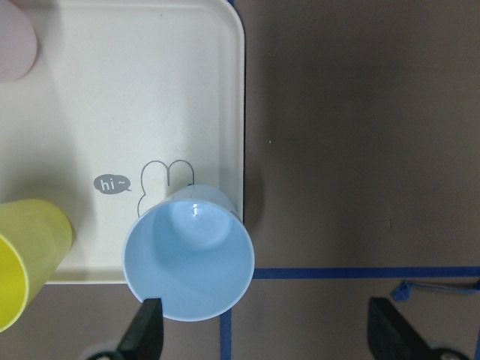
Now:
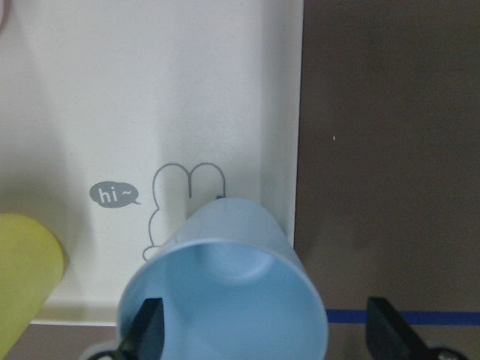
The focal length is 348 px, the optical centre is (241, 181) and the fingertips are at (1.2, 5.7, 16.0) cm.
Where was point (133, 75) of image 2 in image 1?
[127, 98]
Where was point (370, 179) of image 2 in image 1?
[297, 171]
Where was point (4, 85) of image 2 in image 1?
[32, 104]
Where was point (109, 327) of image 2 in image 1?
[105, 286]
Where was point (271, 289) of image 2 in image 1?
[226, 248]
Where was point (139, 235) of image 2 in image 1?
[130, 214]
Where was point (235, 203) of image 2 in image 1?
[201, 188]
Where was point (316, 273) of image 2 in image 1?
[261, 241]
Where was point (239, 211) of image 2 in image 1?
[203, 192]
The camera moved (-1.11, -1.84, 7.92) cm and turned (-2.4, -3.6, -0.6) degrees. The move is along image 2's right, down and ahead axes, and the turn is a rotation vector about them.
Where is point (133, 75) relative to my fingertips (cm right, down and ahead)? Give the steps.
Same point in image 1: (127, 98)
Lens distortion: small
Without the rotation = (127, 98) rotated by (2.4, 3.6, 0.6) degrees = (151, 83)
Shift in x = 151 - 133 = 18 px
Pixels from centre = 151 - 241 = -90 px
Depth = (focal length * move right - pixels from centre * move ahead) / shift = (348 * (-1.11) - (-90) * 7.92) / 18 = (-386.28 - (-712.8)) / 18 = 326.52 / 18 = 18.1 cm
Right of the camera = (x - centre x) * depth / focal length = (133 - 241) * 18.1 / 348 = -5.6 cm
Down from the camera = (y - centre y) * depth / focal length = (75 - 181) * 18.1 / 348 = -5.5 cm
From the fingertips = (right, down, depth) - fingertips = (-5.6, -5.5, 18.1) - (1.2, 5.7, 16.0) = (-6.8, -11.2, 2.1) cm
Between the fingers? no
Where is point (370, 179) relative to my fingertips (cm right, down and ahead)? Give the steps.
Same point in image 1: (297, 171)
Lens distortion: small
Without the rotation = (297, 171) rotated by (2.4, 3.6, 0.6) degrees = (320, 157)
Shift in x = 320 - 370 = -50 px
Pixels from centre = 320 - 241 = 79 px
Depth = (focal length * move right - pixels from centre * move ahead) / shift = (348 * (-1.11) - 79 * 7.92) / (-50) = (-386.28 - 625.68) / (-50) = -1011.96 / (-50) = 20.2 cm
Right of the camera = (x - centre x) * depth / focal length = (370 - 241) * 20.2 / 348 = 7.5 cm
Down from the camera = (y - centre y) * depth / focal length = (179 - 181) * 20.2 / 348 = -0.1 cm
From the fingertips = (right, down, depth) - fingertips = (7.5, -0.1, 20.2) - (1.2, 5.7, 16.0) = (6.3, -5.8, 4.2) cm
Between the fingers? no
